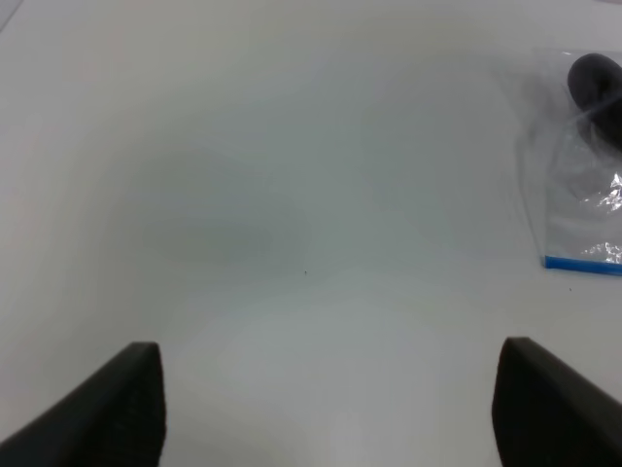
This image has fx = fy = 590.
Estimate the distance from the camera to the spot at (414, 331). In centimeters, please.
approximately 37.9 centimeters

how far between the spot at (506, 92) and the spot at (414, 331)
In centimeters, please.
approximately 26.4 centimeters

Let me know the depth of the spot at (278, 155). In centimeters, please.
approximately 45.7 centimeters

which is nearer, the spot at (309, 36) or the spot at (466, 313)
the spot at (466, 313)

